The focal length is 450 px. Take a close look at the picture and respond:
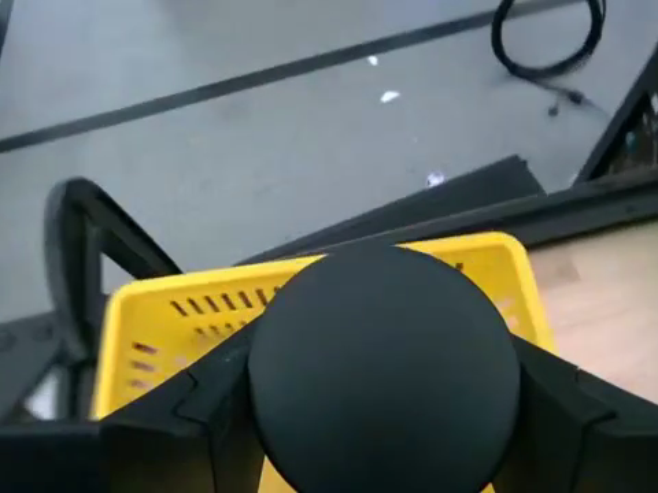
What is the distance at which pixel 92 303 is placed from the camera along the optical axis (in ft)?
0.653

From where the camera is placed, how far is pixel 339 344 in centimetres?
7.6

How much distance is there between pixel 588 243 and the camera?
21.3cm

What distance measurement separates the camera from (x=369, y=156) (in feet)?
3.876

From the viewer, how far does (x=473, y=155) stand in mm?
1139

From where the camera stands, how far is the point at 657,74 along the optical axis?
0.589 meters

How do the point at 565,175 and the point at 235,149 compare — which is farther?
the point at 235,149

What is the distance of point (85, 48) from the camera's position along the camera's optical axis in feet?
5.382

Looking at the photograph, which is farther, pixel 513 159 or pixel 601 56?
pixel 601 56

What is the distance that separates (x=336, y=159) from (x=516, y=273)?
1.068 metres

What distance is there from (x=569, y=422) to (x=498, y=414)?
11 mm

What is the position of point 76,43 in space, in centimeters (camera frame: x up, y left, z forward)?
(77.4, 96.2, 166.4)

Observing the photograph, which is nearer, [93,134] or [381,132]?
[381,132]

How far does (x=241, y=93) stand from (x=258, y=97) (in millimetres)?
58

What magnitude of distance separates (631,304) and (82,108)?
5.495 ft

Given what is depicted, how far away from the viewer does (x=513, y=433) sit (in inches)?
2.78

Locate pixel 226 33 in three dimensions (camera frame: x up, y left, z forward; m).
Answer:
(0.741, 0.356, 1.539)
